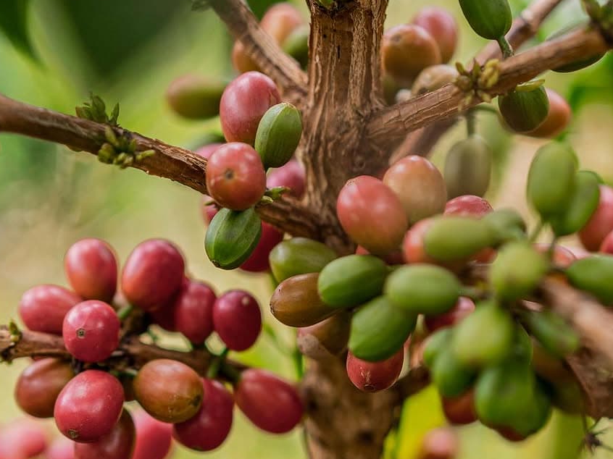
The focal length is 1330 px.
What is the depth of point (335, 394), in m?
0.354
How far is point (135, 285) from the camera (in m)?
0.324
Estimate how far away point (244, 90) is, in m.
0.292
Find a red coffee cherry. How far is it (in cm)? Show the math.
Pixel: (372, 215)
Edges: (349, 179), (394, 251)
Size in the image = sqrt((394 - 349)^2 + (251 - 179)^2) = 85 px
Physical size: about 1.7 cm
Distance from the camera = focal length * physical size / size in the image = 1330 * 1.7 / 85 = 26.6 cm
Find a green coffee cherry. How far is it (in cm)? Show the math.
Pixel: (422, 288)
Edges: (385, 285), (459, 292)
Size in the image = sqrt((459 - 385)^2 + (292 - 285)^2) = 74 px
Physical size: about 1.4 cm
Distance from the camera = focal length * physical size / size in the image = 1330 * 1.4 / 74 = 25.2 cm
